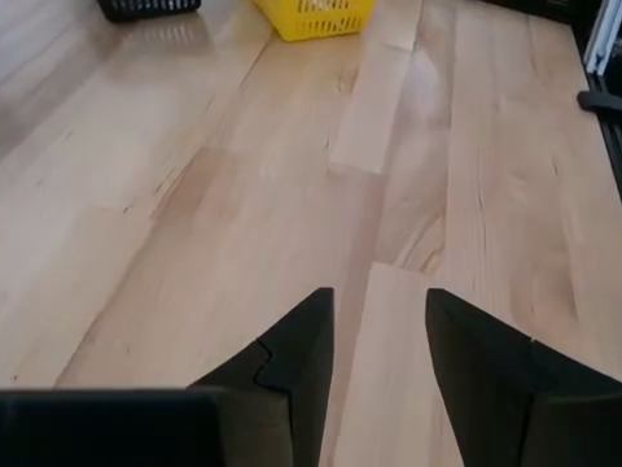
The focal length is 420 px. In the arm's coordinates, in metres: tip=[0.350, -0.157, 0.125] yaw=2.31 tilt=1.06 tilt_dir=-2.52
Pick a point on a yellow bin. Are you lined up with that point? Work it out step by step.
Yellow bin: pixel (298, 21)
Going straight down, the gripper lands at: (311, 441)
Gap right in the picture ≈ -0.036 m
Gap up in the picture ≈ 0.340 m
Picture right, in the arm's axes = (cos(yaw), sin(yaw)) = (cos(2.31), sin(2.31)) = (-0.674, 0.739)
Picture up, in the arm's axes = (-sin(yaw), cos(yaw)) = (-0.739, -0.674)
Move = gap right · picture right + gap up · picture up = -0.036 · (-0.674, 0.739) + 0.340 · (-0.739, -0.674) = (-0.227, -0.256) m
Target = tip + move = (0.350, -0.157) + (-0.227, -0.256) = (0.123, -0.413) m
Length of the move = √((-0.227)² + (-0.256)²) = 0.342 m
Lined up (within 0.02 m)? 0.342 ≥ 0.02, so no
